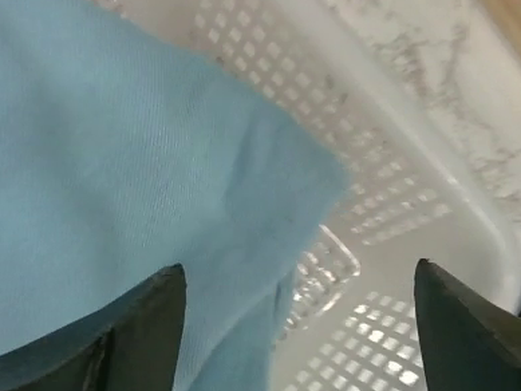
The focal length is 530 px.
For the fingers to line up with the tray at (431, 224), the hand should shift 66 mm to the right.
For the fingers to line up with the trousers at (43, 184), the hand should shift 95 mm to the left.
